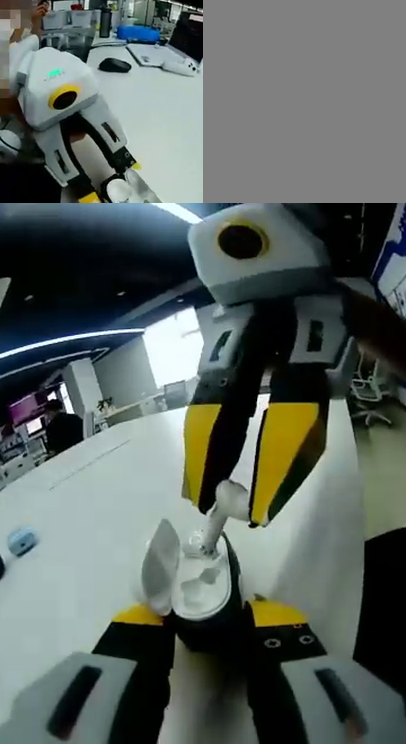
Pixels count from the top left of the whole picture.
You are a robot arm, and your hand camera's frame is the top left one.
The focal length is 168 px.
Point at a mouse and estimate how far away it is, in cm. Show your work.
Pixel: (113, 65)
Edge pixels: (100, 64), (131, 66)
Size in the image = √((131 - 100)² + (66 - 64)²) = 31 px
Real size ≈ 9.6 cm
Depth = focal length · real size / size in the image = 168 · 9.6 / 31 = 52.0 cm
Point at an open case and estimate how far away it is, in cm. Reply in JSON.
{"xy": [119, 188], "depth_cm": 15.2}
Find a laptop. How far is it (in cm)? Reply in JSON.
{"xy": [185, 44], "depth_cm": 67.9}
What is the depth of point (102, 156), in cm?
24.2
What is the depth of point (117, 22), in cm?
177.8
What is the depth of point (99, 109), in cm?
18.1
